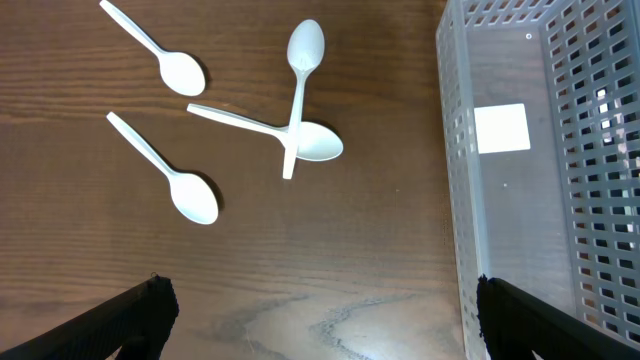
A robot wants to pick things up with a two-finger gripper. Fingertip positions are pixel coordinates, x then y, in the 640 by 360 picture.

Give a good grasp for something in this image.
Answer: [[170, 212], [209, 169]]

